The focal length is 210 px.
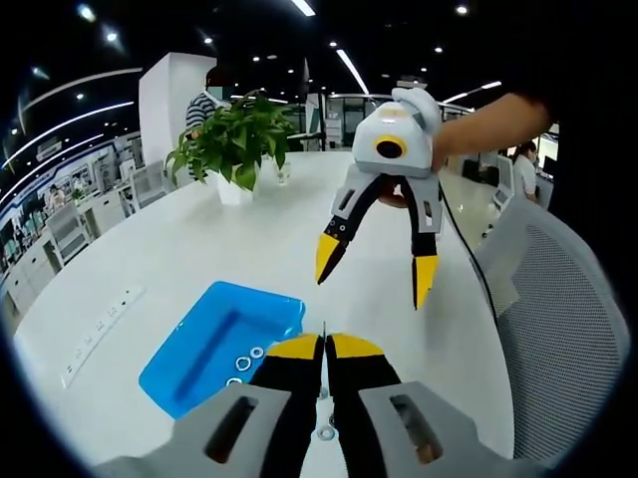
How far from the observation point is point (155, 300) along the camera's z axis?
0.857 feet

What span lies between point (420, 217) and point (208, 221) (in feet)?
1.738

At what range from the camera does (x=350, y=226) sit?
211mm

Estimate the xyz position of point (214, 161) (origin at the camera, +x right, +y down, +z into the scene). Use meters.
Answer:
(-0.272, -0.195, 0.452)

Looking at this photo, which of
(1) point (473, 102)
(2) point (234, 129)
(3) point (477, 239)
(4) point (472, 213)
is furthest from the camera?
(1) point (473, 102)

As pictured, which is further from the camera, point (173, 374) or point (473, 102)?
point (473, 102)

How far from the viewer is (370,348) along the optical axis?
0.285 ft

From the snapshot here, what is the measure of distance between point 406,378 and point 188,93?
3646mm

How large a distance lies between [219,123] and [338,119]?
19.444 ft

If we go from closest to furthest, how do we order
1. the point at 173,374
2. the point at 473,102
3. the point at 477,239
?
the point at 173,374, the point at 477,239, the point at 473,102

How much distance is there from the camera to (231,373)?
0.582ft

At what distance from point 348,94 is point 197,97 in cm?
529.6

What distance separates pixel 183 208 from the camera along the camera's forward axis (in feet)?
2.077

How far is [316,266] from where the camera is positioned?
209 millimetres

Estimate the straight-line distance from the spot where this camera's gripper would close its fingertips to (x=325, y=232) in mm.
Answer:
119

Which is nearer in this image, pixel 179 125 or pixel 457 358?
pixel 457 358

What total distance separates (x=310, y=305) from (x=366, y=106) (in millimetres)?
6309

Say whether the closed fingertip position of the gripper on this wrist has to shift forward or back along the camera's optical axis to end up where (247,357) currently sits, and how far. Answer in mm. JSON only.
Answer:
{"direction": "forward", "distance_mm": 82}

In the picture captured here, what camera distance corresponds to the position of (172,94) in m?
1.823

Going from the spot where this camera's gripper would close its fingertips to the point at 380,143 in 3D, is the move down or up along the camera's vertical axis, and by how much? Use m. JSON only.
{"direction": "up", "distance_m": 0.139}

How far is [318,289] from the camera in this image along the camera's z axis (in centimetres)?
30.0

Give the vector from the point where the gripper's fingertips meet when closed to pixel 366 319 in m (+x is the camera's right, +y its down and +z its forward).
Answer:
(0.051, 0.042, 0.134)

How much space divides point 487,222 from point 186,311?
3.264m

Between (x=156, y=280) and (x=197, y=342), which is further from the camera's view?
(x=156, y=280)

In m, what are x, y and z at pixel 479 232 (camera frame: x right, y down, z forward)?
(1.956, -0.091, 2.105)

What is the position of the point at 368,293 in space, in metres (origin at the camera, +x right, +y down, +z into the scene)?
(0.064, 0.076, 0.290)

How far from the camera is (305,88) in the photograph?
1515 mm
